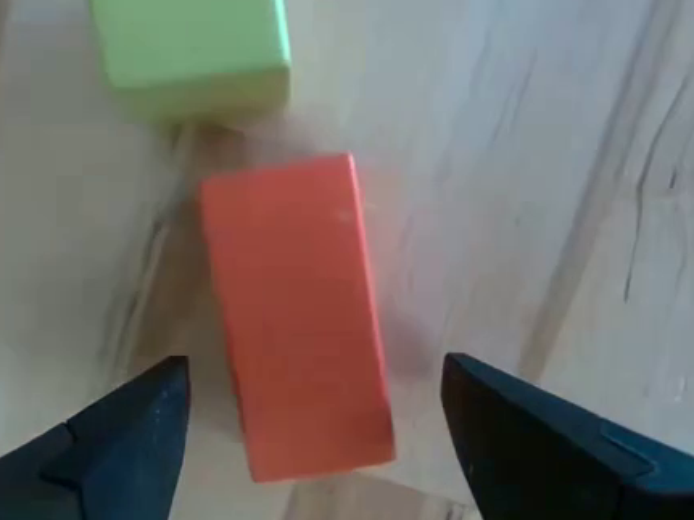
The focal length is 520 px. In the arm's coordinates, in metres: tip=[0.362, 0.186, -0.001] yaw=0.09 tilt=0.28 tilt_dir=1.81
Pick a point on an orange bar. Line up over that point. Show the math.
Orange bar: pixel (295, 314)
Where the gripper would land: (324, 374)
Error right in the picture: about -0.006 m
Error up in the picture: about 0.015 m
Picture right, in the arm's axes = (cos(yaw), sin(yaw)) = (cos(0.09), sin(0.09)) = (0.996, 0.090)
Picture up, in the arm's axes = (-sin(yaw), cos(yaw)) = (-0.090, 0.996)
Move = error right * picture right + error up * picture up = -0.006 * (0.996, 0.090) + 0.015 * (-0.090, 0.996) = (-0.007, 0.014) m
Goal = tip + move = (0.362, 0.186) + (-0.007, 0.014) = (0.355, 0.200) m
Distance to move = sqrt((-0.007)^2 + 0.014^2) = 0.016 m
Lined up before moving (within 0.02 m)? 0.016 < 0.02, so yes
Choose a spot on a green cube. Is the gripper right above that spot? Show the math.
Green cube: pixel (190, 53)
Where the gripper would land: (324, 374)
Error right in the picture: about -0.023 m
Error up in the picture: about 0.056 m
Picture right, in the arm's axes = (cos(yaw), sin(yaw)) = (cos(0.09), sin(0.09)) = (0.996, 0.090)
Picture up, in the arm's axes = (-sin(yaw), cos(yaw)) = (-0.090, 0.996)
Move = error right * picture right + error up * picture up = -0.023 * (0.996, 0.090) + 0.056 * (-0.090, 0.996) = (-0.028, 0.054) m
Goal = tip + move = (0.362, 0.186) + (-0.028, 0.054) = (0.334, 0.240) m
Distance to move = sqrt((-0.028)^2 + 0.054^2) = 0.061 m
Lined up (within 0.02 m)? 0.061 >= 0.02, so no
